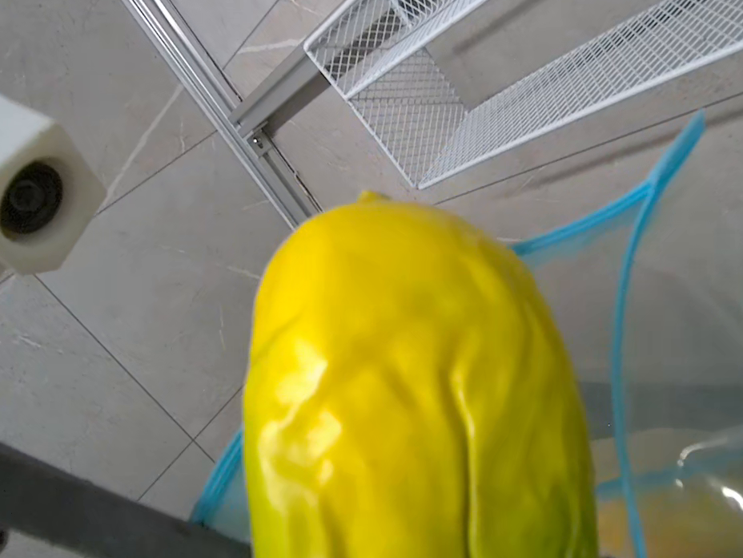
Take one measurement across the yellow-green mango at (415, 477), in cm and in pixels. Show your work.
Actual size ≈ 4.9 cm
Opposite edges: (248, 491), (592, 464)
Apparent size = √((592 − 248)² + (491 − 464)²) = 345 px
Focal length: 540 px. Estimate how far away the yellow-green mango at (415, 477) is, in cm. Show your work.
Distance = focal length × actual size ÷ apparent size = 540 × 4.9 ÷ 345 = 7.7 cm
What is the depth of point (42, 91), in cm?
57.9
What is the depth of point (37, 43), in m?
0.578
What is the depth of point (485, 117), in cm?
42.2
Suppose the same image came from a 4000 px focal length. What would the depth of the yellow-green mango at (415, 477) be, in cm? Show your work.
Distance = focal length × actual size ÷ apparent size = 4000 × 4.9 ÷ 345 = 56.8 cm
